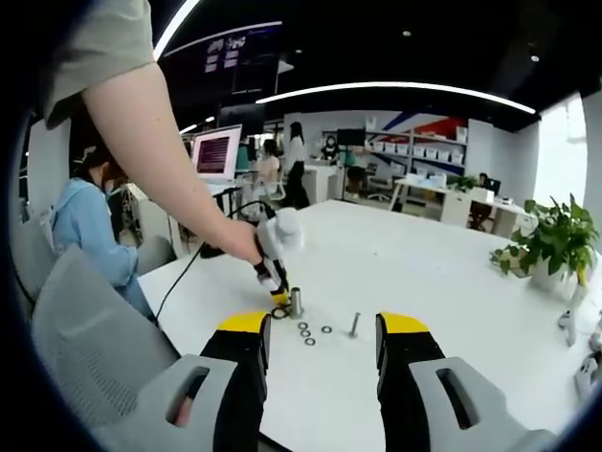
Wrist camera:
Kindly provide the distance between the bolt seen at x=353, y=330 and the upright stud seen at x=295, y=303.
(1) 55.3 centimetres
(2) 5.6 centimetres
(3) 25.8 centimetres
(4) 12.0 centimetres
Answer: (4) 12.0 centimetres
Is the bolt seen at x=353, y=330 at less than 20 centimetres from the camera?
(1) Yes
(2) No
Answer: (2) No
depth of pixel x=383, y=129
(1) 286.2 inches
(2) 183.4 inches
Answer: (2) 183.4 inches
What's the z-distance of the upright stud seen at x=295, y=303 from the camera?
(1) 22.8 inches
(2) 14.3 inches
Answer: (2) 14.3 inches
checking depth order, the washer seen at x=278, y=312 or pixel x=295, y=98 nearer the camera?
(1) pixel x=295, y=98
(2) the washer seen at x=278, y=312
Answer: (2) the washer seen at x=278, y=312
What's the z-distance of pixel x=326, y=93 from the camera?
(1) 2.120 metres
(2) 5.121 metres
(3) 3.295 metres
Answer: (2) 5.121 metres
